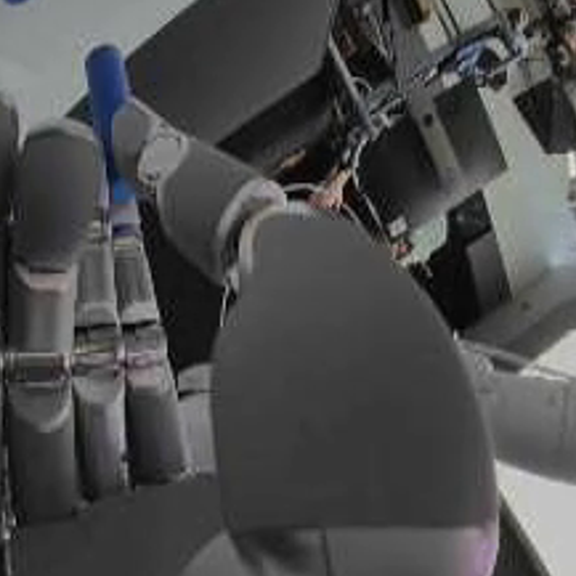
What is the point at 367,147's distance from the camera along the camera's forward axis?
1250mm

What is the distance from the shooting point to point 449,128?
1168 millimetres

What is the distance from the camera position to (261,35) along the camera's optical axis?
345 millimetres

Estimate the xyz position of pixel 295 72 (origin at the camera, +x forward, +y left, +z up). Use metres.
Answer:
(0.539, -0.023, 0.274)

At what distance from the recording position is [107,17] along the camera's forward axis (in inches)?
6.67

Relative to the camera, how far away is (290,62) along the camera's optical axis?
0.48 metres

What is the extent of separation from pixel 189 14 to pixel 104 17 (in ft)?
0.26

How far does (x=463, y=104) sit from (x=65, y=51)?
130.5 centimetres

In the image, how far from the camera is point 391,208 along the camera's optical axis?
1256 millimetres

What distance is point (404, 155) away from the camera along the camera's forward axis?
47.36 inches

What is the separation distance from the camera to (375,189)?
1263mm

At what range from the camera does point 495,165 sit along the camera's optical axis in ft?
3.85

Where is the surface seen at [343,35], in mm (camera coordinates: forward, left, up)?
(1217, -241, 736)

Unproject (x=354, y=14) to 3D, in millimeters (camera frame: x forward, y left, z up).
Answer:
(1177, -283, 786)

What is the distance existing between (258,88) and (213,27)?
24.0 cm
